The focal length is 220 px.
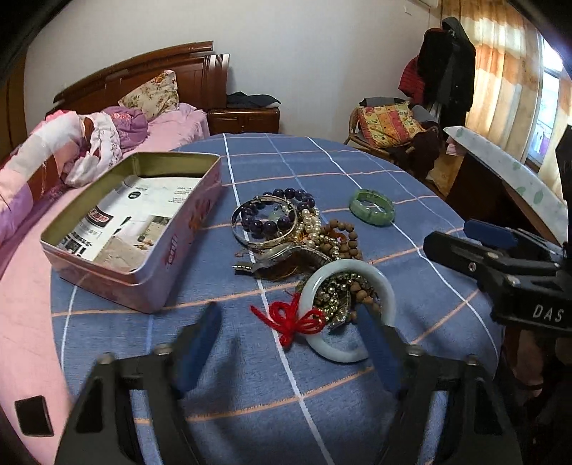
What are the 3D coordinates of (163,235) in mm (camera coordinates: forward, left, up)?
(141, 90, 9)

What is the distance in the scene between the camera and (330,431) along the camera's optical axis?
0.094 meters

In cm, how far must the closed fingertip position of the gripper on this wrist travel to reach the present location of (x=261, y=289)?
4.8

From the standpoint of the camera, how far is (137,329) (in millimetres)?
126

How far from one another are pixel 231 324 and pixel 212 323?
0.051 m

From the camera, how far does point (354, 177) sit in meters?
0.335

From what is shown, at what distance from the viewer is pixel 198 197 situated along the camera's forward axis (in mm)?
197

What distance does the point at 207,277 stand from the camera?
17.5cm

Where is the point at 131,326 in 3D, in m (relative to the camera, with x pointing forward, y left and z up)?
(0.127, 0.118, -0.059)

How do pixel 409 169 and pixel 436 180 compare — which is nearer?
pixel 409 169

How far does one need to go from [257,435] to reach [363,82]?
2.381 meters

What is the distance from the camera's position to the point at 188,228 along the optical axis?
185mm

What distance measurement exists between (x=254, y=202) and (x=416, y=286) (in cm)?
19.5

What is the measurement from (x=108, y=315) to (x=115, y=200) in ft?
0.564

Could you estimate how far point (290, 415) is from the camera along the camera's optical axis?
0.335ft

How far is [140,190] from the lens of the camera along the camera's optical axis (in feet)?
0.819

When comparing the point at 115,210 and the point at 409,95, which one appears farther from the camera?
the point at 409,95

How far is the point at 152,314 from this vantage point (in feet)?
0.457

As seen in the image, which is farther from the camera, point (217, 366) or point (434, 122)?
point (434, 122)

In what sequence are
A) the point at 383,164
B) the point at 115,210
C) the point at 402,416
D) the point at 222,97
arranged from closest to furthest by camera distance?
the point at 402,416
the point at 115,210
the point at 383,164
the point at 222,97

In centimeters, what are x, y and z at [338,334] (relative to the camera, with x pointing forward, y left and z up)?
(15.1, -3.7, -6.5)

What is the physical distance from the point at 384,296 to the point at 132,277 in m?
0.173

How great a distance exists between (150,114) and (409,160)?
65.87 inches

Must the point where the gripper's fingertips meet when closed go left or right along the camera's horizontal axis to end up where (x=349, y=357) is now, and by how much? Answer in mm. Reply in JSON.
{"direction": "right", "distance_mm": 40}

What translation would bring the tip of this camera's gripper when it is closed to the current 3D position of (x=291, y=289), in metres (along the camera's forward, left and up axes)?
(0.046, -0.002, 0.000)

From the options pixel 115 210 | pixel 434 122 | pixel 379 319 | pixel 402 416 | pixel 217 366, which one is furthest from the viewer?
pixel 434 122

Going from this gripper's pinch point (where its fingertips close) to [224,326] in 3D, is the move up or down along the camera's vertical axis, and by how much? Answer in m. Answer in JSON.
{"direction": "down", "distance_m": 0.022}
